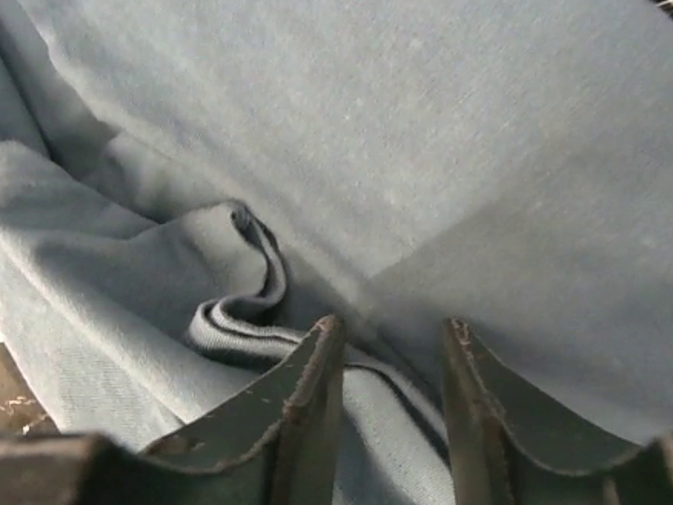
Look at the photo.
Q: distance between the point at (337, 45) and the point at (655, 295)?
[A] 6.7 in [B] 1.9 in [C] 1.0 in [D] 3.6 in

D

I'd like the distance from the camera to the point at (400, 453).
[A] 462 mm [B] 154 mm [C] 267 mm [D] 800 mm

B

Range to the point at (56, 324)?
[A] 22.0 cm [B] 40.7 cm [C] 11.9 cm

A

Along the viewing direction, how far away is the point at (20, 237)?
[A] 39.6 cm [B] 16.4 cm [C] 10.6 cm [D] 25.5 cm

B

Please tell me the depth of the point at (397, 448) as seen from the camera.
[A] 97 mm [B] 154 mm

B

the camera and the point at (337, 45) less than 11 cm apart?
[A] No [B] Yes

A

